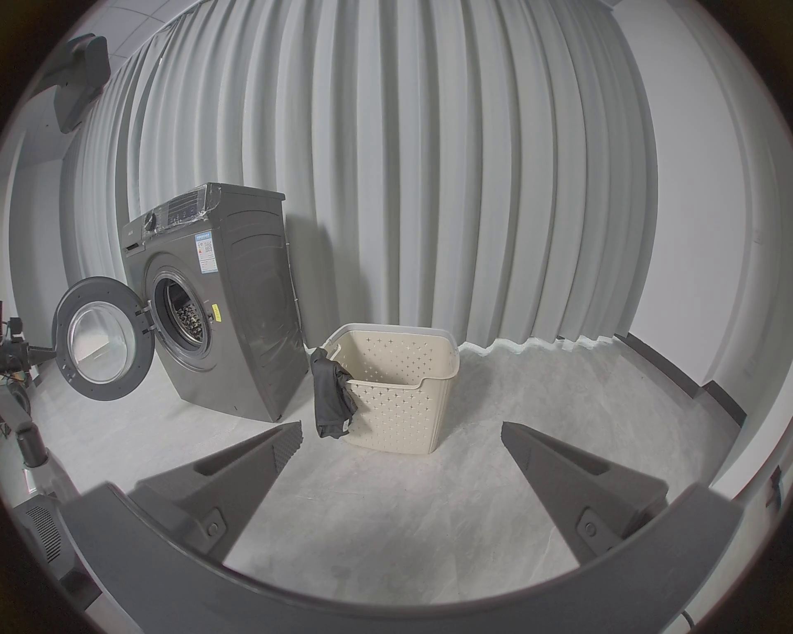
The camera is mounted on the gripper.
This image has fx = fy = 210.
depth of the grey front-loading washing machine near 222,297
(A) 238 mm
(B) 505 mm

B

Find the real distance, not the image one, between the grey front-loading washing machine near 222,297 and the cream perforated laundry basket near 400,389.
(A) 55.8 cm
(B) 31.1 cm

A

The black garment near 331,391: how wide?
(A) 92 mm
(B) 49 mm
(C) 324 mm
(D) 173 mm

A

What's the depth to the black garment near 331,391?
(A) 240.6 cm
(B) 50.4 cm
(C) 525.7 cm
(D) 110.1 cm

B

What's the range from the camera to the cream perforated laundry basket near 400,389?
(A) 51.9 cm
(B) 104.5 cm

A

